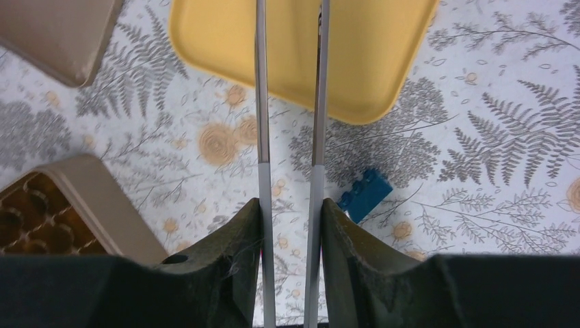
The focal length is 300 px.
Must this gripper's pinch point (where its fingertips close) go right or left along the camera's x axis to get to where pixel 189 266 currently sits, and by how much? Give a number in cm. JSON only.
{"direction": "left", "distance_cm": 2.2}

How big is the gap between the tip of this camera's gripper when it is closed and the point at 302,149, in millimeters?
157

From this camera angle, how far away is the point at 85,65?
307 millimetres

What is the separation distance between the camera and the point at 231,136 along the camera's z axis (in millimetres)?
308

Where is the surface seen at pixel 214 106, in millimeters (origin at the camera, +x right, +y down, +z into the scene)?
(-80, -63, 302)

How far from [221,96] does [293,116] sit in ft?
0.248

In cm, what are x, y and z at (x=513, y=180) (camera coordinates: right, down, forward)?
(21.3, 1.2, 28.2)

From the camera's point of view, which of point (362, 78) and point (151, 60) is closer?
point (362, 78)

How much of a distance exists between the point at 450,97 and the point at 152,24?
293 millimetres

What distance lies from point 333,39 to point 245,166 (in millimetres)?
152

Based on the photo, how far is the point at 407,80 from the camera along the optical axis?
0.271 metres

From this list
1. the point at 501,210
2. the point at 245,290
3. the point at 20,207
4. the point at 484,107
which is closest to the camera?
the point at 245,290

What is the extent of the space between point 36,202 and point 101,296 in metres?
0.377

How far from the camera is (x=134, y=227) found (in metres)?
0.334

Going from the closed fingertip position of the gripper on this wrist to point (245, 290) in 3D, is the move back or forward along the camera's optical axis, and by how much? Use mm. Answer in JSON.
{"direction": "back", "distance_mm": 52}

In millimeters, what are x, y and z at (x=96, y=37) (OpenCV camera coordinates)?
(-199, -132, 297)

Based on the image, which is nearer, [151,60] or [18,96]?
[151,60]

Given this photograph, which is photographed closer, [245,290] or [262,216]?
[245,290]

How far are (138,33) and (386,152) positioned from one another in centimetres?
27.4

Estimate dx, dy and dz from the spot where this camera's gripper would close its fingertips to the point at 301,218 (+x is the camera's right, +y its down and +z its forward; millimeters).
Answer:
(10, 37, 173)

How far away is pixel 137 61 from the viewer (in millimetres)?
300

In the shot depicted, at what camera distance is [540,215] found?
0.287 meters

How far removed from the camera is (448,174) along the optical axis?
0.288 meters

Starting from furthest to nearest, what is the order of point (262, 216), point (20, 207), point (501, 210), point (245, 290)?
1. point (20, 207)
2. point (501, 210)
3. point (262, 216)
4. point (245, 290)

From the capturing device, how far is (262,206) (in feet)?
0.443

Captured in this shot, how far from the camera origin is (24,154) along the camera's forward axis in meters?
0.349

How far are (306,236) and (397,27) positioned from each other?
0.738 ft
